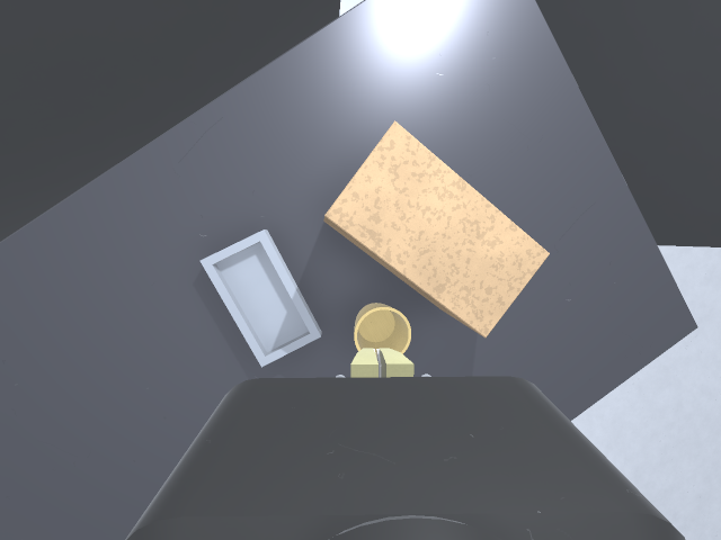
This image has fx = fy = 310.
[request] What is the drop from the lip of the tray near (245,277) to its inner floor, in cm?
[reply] 1.0
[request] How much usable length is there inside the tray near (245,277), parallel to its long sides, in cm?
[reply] 10.3
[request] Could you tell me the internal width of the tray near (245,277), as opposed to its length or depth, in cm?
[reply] 5.0
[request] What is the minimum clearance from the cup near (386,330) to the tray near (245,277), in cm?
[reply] 3.4
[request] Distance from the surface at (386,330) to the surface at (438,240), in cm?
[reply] 13.7
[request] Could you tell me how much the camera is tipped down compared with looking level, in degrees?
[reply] 81
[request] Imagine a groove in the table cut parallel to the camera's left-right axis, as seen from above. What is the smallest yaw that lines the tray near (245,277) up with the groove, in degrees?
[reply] 64
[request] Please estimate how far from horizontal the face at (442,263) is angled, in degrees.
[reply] 0
